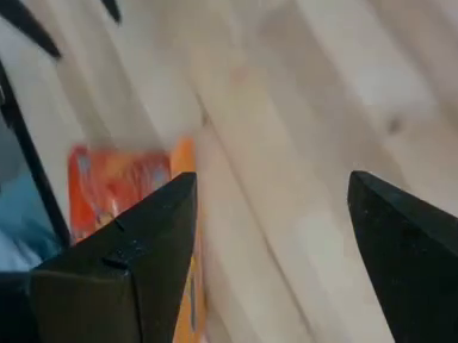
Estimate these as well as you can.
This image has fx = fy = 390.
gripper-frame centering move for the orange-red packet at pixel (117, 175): 10 cm left / 7 cm down
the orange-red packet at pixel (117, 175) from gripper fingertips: 18 cm
